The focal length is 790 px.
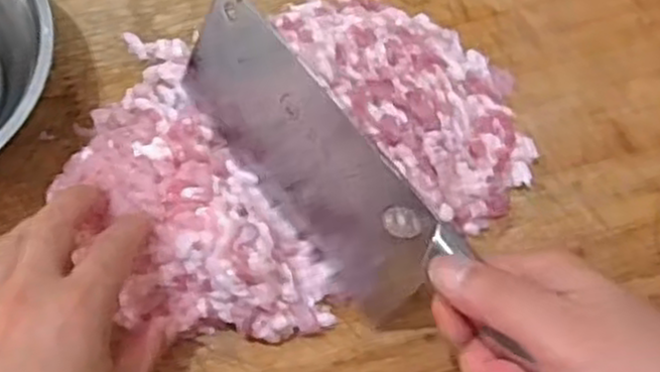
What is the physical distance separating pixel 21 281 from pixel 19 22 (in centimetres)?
18.6

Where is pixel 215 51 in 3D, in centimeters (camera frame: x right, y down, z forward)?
(-6.5, -7.5, 44.0)

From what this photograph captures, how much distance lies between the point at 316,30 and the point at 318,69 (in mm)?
27

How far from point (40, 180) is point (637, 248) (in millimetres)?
346

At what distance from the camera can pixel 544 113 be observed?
49.8cm

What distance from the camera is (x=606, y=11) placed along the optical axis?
536mm

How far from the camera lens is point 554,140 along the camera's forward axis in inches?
19.36

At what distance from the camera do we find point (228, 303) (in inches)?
16.20

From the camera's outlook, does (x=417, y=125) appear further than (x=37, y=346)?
Yes

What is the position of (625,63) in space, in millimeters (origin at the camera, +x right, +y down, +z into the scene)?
(182, -77, 523)

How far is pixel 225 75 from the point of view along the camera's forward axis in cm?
44.3

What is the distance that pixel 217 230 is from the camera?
0.405m

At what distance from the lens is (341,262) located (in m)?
0.438

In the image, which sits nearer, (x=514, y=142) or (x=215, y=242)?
(x=215, y=242)

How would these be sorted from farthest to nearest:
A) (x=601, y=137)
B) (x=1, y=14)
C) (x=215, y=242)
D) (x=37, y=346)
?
(x=601, y=137) → (x=1, y=14) → (x=215, y=242) → (x=37, y=346)

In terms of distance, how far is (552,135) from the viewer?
0.493 m

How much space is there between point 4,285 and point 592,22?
1.299 ft

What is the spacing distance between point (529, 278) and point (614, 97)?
202 millimetres

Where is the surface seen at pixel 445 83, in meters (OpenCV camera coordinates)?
(0.068, -0.062, 0.486)

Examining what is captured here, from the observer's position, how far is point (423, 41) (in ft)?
1.644

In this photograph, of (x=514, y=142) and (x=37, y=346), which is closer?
(x=37, y=346)

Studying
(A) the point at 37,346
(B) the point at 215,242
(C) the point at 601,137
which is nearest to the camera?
(A) the point at 37,346

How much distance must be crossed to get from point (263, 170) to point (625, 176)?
0.699ft
